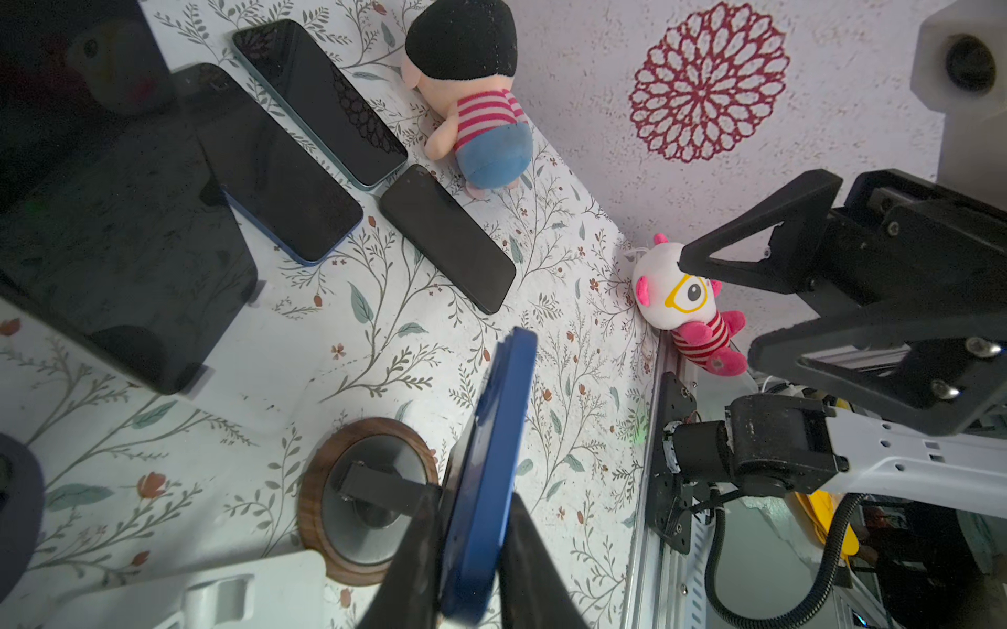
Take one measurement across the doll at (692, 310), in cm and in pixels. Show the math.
Real size ~ 19.7 cm
Edge pixels: (640, 258), (747, 365)
Size in pixels = sqrt((747 - 640)**2 + (365 - 258)**2) = 151 px
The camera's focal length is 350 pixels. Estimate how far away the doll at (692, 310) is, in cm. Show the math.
Distance from the camera = focal length * real size / size in pixels = 350 * 19.7 / 151 = 45.7 cm
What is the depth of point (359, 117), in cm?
32.2
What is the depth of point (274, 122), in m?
0.273
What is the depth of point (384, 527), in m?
0.225
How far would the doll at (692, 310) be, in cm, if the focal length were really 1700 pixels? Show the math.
Distance from the camera = focal length * real size / size in pixels = 1700 * 19.7 / 151 = 221.8 cm
